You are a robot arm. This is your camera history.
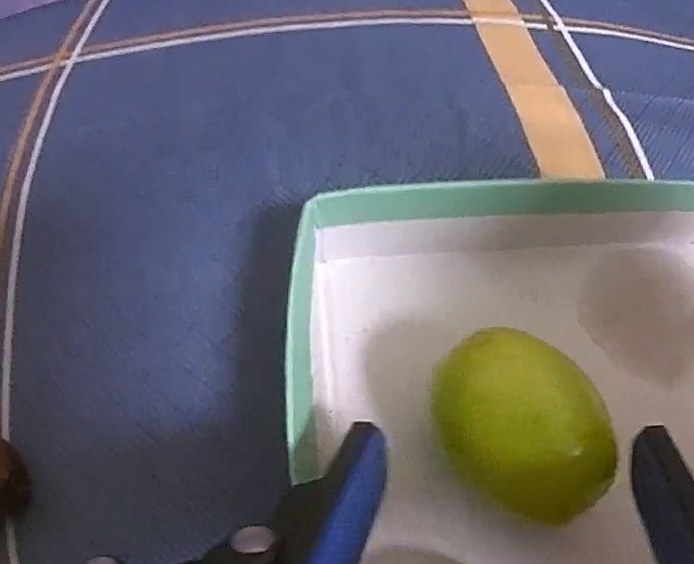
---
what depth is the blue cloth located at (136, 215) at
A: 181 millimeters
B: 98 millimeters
A
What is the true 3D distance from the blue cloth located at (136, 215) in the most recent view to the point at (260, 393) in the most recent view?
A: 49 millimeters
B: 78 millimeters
B
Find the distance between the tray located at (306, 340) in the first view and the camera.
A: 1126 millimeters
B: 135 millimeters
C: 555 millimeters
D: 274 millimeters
B
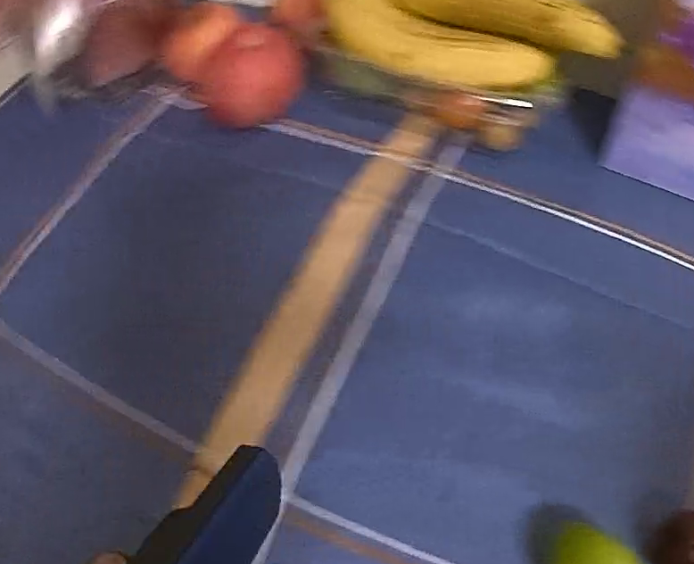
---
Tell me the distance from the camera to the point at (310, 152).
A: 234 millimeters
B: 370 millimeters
B
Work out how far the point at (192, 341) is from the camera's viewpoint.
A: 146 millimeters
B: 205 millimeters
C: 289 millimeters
C
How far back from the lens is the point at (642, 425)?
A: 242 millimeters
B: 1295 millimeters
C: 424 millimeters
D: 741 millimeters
A
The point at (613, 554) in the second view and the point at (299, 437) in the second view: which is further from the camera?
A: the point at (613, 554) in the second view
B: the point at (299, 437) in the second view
B
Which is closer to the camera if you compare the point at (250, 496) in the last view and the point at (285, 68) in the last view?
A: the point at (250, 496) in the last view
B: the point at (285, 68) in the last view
A
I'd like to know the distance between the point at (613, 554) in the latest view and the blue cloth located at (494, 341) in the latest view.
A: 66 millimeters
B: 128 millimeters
B
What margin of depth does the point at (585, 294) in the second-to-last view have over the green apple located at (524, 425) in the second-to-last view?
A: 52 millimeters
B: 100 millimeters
A
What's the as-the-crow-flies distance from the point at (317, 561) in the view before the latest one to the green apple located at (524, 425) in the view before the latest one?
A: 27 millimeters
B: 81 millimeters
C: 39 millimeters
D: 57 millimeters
D
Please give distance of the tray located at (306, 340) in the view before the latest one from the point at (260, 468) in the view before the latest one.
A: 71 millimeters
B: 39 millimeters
B
